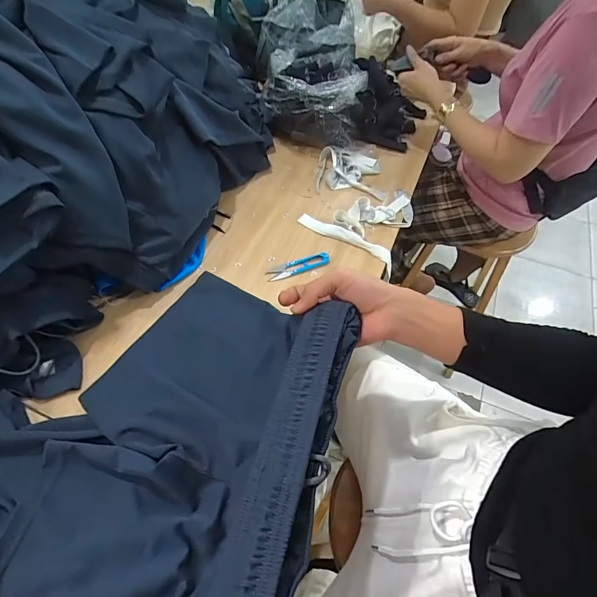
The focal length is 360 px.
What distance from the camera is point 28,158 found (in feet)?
1.59

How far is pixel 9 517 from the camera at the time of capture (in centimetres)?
41.6

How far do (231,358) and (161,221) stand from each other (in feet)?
0.85

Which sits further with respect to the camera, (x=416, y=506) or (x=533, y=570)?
(x=416, y=506)

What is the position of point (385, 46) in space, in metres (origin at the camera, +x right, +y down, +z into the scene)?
(0.298, -0.864, 1.229)

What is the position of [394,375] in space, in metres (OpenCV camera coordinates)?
(0.158, 0.127, 0.584)

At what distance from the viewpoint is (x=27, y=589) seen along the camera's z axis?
1.236 feet

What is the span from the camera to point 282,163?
84.1 centimetres

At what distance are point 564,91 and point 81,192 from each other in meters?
0.75

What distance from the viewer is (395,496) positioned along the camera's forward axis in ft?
1.48

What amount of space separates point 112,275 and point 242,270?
0.21 meters

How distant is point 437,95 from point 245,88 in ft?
1.52

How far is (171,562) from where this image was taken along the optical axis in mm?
391

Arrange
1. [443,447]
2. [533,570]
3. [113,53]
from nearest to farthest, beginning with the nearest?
1. [533,570]
2. [443,447]
3. [113,53]

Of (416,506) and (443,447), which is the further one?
(443,447)

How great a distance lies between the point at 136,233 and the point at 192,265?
112 mm

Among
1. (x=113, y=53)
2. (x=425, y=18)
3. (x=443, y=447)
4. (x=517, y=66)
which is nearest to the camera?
(x=443, y=447)

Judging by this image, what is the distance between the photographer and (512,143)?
65.0 centimetres

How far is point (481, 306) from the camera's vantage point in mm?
1080

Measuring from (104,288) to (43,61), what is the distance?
32.7cm

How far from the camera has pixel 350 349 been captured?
38.9cm

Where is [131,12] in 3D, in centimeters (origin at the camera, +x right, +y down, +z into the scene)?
(-27.2, -46.5, 58.7)

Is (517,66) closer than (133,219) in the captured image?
No
